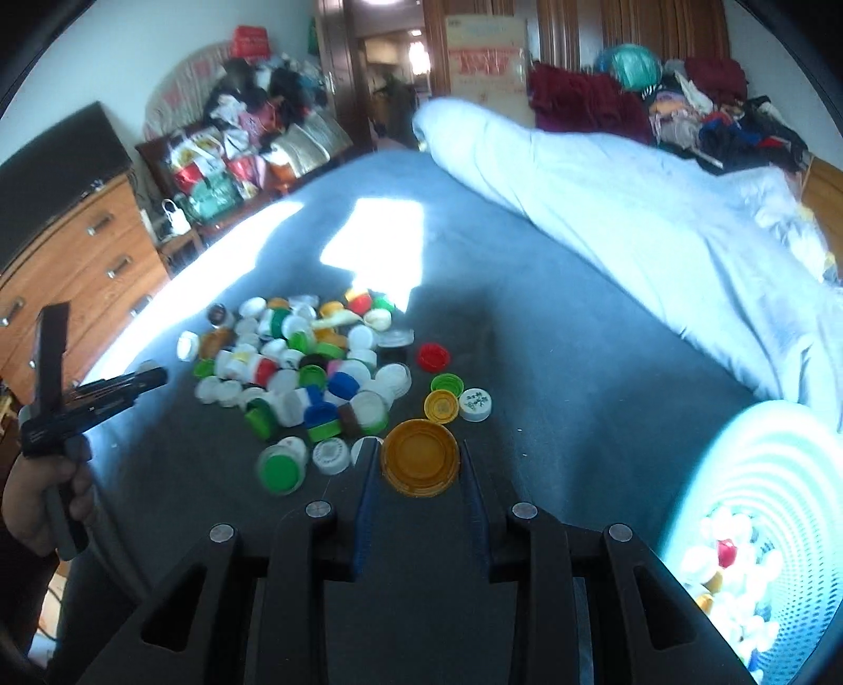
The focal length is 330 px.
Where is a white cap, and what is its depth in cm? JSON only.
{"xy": [476, 404], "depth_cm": 28.0}
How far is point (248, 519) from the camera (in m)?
0.216
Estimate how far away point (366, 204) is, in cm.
67.5
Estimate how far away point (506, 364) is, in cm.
32.8
